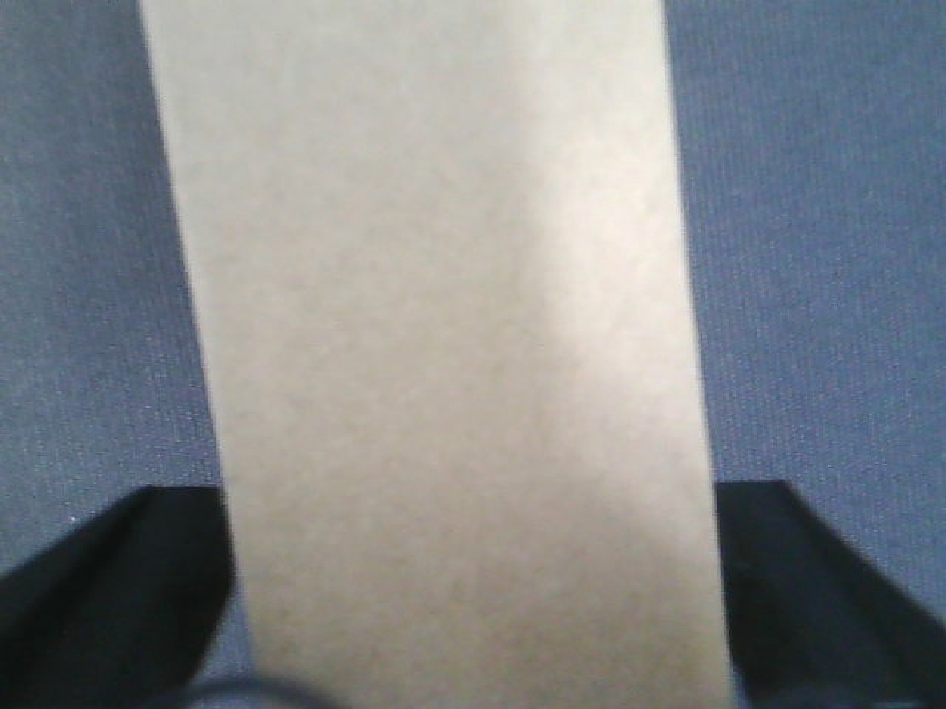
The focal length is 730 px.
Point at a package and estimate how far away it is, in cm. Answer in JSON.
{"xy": [444, 324], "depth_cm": 7.4}
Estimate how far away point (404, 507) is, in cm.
7.4
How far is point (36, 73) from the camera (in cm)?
22.8
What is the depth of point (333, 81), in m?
0.073
